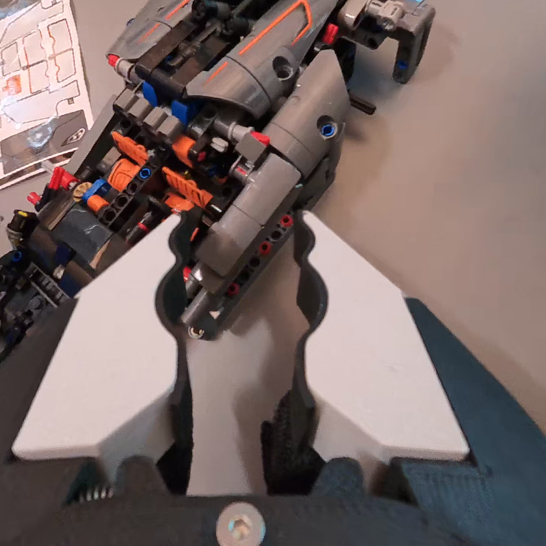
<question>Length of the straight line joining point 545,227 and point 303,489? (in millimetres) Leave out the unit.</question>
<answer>149</answer>
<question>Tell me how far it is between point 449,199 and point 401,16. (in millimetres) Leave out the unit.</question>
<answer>81</answer>
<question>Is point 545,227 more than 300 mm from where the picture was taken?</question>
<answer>no</answer>
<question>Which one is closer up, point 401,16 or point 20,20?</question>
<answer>point 401,16</answer>
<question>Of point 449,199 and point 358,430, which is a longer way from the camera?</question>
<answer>point 449,199</answer>
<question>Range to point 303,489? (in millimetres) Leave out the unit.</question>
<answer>163</answer>
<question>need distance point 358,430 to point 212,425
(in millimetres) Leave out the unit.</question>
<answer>122</answer>
